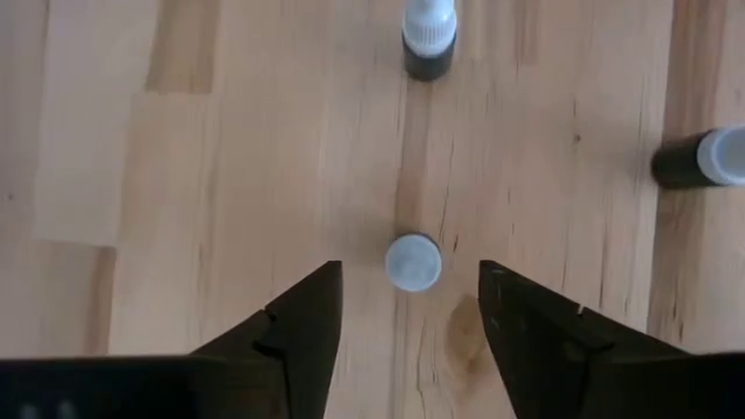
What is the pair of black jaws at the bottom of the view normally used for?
They are used for gripping and picking up objects.
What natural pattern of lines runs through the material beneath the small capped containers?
Grain
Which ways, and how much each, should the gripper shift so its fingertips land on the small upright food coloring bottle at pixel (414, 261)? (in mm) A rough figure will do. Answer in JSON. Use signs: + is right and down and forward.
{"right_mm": 1, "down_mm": -2, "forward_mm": 4}
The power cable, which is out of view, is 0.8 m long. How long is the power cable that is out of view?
The power cable is 0.8 m long.
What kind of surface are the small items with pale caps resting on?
They are on a light brown wooden surface.
